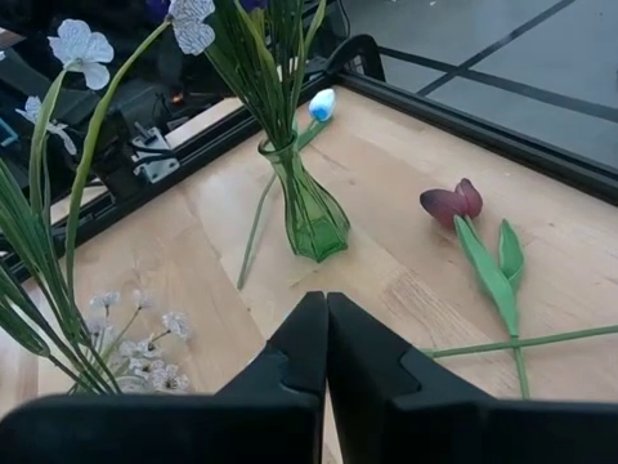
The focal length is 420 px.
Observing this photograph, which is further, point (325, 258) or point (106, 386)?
point (325, 258)

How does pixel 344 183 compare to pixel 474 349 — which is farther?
pixel 344 183

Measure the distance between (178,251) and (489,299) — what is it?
1.156 feet

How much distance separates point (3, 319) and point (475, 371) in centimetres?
28.9

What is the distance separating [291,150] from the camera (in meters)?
0.350

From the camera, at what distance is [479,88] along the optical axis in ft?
6.690

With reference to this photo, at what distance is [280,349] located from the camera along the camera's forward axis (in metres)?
0.070

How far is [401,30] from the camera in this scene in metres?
2.805

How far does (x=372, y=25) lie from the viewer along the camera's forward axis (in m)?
3.034

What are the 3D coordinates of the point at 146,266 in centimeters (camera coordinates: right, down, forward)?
(-20.5, 4.3, 51.1)

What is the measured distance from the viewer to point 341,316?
0.288ft

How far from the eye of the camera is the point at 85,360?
0.209 metres

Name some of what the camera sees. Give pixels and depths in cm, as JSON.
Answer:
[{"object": "dark red tulip", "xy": [452, 203], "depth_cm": 37.3}, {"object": "green vase", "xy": [314, 226], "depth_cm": 41.0}, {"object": "white tulip", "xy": [321, 103], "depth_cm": 58.7}]

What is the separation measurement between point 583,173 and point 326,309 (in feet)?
1.206

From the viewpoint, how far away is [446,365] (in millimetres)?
308

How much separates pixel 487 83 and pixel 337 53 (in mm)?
1660

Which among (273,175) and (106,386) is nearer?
(106,386)

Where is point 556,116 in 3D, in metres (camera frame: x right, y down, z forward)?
(0.996, -0.465, 1.719)
